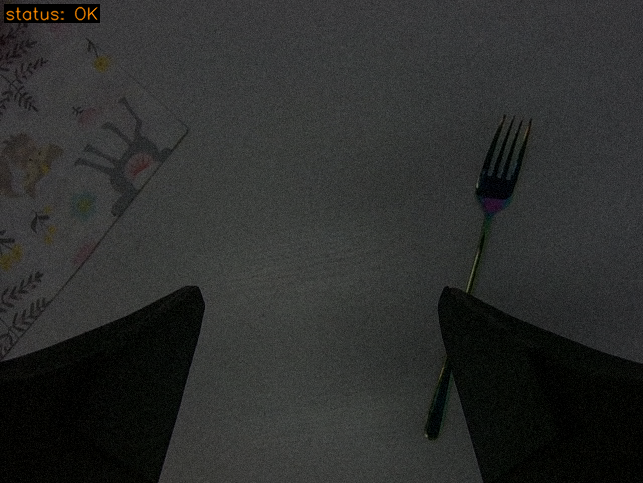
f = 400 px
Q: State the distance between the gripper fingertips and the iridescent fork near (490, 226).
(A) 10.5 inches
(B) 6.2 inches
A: B
